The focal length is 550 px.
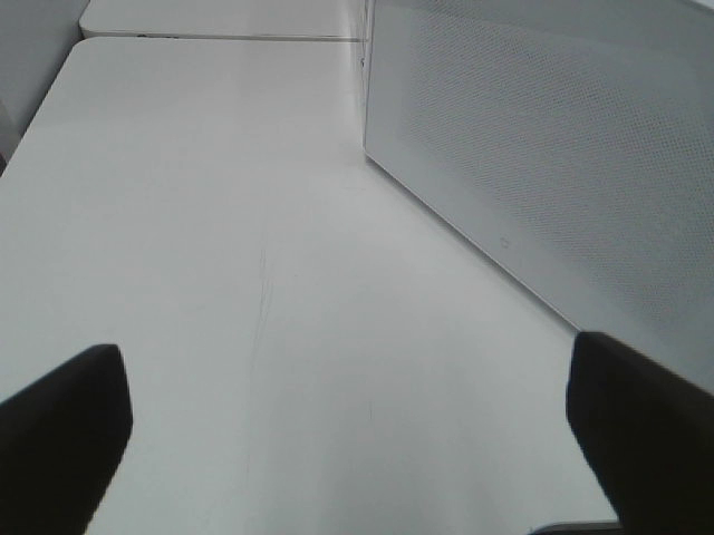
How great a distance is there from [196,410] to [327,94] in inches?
15.07

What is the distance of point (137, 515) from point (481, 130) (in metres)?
0.337

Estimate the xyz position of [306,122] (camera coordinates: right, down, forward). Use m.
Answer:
(-0.052, -0.129, 0.585)

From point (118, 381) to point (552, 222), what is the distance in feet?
1.101

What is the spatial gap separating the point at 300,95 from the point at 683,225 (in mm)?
422

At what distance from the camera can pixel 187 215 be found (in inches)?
19.30

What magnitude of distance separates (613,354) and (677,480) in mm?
25

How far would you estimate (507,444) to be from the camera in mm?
357

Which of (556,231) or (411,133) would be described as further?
(411,133)

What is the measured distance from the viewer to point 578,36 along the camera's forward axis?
31.5cm

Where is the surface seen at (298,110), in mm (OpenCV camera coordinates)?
(-61, -144, 598)

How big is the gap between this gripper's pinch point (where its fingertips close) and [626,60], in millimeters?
264

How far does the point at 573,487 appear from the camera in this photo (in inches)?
13.36

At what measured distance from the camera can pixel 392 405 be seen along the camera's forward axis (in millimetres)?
373

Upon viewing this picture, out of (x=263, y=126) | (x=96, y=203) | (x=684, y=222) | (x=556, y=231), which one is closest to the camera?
(x=684, y=222)

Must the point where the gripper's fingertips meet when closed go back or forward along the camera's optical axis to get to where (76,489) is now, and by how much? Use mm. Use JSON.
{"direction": "back", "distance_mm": 21}

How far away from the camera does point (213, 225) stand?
0.482 metres

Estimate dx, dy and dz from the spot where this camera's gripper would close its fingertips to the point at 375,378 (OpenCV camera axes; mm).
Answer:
(14, 63, 266)

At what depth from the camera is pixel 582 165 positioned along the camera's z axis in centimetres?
34.9

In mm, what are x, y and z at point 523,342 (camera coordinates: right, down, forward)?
(124, 73, 407)

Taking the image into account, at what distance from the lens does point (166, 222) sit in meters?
0.485

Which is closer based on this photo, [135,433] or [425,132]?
[135,433]

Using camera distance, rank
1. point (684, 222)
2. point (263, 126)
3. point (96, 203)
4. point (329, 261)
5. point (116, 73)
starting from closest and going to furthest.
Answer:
point (684, 222)
point (329, 261)
point (96, 203)
point (263, 126)
point (116, 73)

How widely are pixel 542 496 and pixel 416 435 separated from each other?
0.269ft

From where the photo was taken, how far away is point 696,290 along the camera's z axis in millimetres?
322

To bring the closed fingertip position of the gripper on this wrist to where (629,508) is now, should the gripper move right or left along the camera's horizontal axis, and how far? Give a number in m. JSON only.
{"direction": "right", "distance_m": 0.050}

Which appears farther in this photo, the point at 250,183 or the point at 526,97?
the point at 250,183
